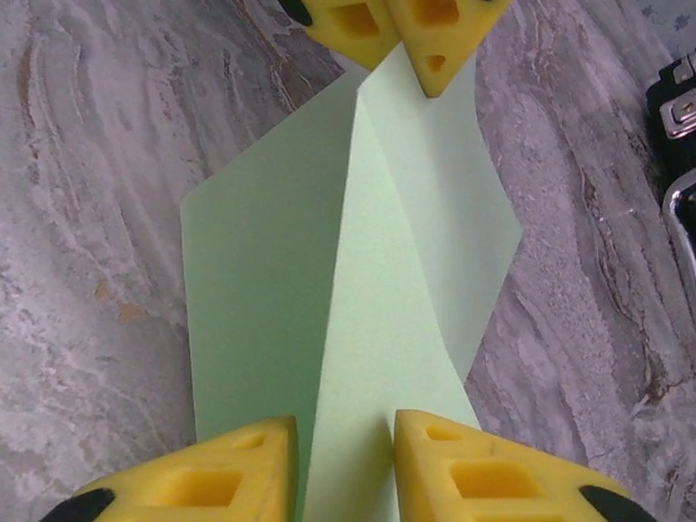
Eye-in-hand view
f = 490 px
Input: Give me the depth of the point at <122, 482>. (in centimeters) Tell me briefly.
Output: 6.7cm.
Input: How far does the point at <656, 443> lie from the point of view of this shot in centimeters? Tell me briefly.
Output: About 21.7cm from the camera.
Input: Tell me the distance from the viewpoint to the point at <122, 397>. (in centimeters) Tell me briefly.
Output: About 10.7cm.
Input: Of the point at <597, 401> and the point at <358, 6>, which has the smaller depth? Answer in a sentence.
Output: It's the point at <358, 6>.
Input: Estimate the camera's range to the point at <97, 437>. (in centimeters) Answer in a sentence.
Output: It's 10.2cm away.
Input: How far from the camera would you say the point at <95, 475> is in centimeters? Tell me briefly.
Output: Approximately 9.9cm.
